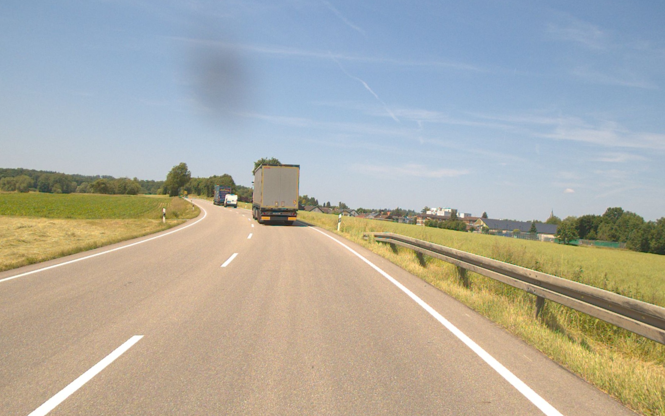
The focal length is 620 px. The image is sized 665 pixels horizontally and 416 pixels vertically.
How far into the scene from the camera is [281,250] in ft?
66.8

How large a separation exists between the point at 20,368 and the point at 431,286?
7.79m

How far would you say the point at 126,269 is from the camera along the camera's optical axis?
14270 mm

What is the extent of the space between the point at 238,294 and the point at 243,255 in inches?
313

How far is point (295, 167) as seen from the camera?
4054cm

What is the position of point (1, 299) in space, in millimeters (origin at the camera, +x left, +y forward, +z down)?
(5266, 9824, 1387)

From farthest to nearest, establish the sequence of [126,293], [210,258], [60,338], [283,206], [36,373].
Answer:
[283,206], [210,258], [126,293], [60,338], [36,373]

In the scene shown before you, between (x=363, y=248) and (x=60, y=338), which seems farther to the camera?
(x=363, y=248)

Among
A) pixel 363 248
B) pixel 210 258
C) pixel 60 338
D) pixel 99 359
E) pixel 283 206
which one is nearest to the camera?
pixel 99 359

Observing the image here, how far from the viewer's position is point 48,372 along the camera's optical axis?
566 centimetres

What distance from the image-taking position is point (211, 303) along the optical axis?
9.55 meters

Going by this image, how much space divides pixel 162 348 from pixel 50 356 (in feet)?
3.59

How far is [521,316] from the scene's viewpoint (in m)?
8.38

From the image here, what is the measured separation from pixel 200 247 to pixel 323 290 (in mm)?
10895

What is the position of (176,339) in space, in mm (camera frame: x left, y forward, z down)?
(1789, 7077, 1436)

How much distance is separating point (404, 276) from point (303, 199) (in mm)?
27222

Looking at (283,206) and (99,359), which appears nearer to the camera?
(99,359)

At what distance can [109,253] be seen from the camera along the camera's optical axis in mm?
18193

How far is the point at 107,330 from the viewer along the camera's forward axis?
7.47 meters

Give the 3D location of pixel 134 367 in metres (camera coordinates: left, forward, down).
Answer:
(1.86, 5.81, 1.43)

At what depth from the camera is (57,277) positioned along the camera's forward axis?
12645 mm

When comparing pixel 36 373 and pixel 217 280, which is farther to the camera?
pixel 217 280

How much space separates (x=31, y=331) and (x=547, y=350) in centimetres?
605
